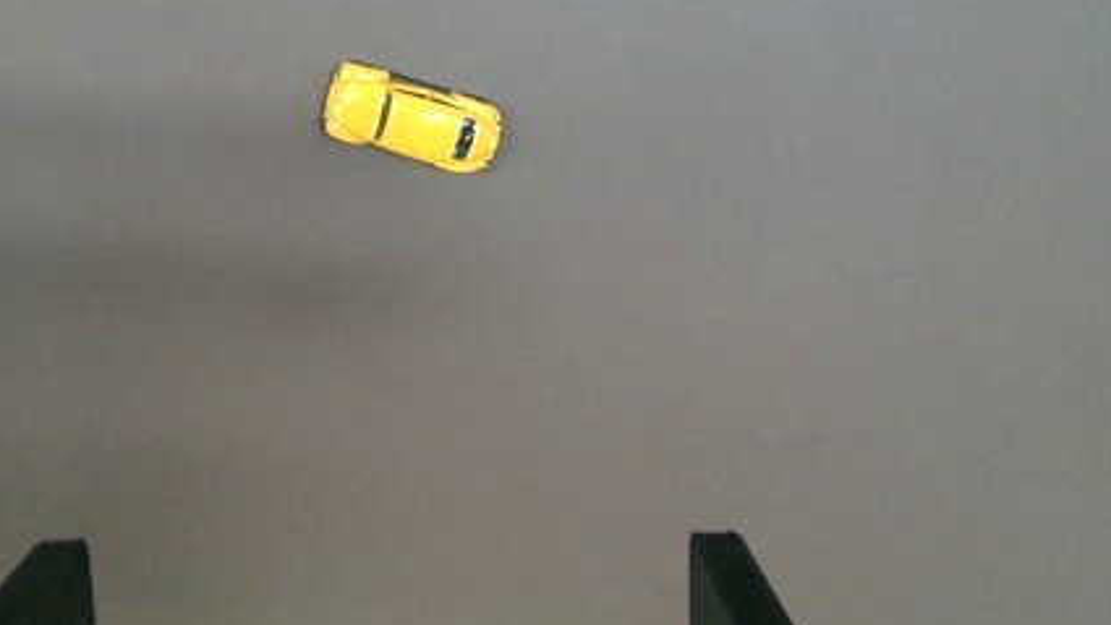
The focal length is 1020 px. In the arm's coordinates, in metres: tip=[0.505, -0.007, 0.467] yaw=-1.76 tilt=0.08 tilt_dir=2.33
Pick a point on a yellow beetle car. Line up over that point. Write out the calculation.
Yellow beetle car: at (382, 111)
Where the gripper would land: (469, 147)
Offset right in the picture ≈ -0.050 m
Offset up in the picture ≈ 0.023 m
Picture right, in the arm's axes = (cos(yaw), sin(yaw)) = (cos(-1.76), sin(-1.76)) = (-0.188, -0.982)
Picture up, in the arm's axes = (-sin(yaw), cos(yaw)) = (0.982, -0.188)
Move = offset right × picture right + offset up × picture up = -0.050 × (-0.188, -0.982) + 0.023 × (0.982, -0.188) = (0.032, 0.045) m
Goal = tip + move = (0.505, -0.007) + (0.032, 0.045) = (0.537, 0.038) m
Length of the move = √(0.032² + 0.045²) = 0.055 m
Lined up before the move (within 0.02 m)? 0.055 ≥ 0.02, so no
